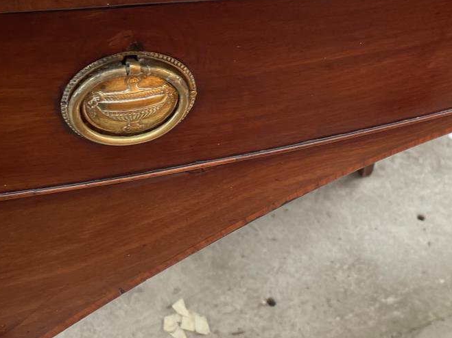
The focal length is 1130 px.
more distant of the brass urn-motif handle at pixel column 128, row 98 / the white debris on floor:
the white debris on floor
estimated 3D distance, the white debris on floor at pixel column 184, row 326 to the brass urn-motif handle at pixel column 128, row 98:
77.3 cm
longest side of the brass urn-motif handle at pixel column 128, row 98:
7.9 cm
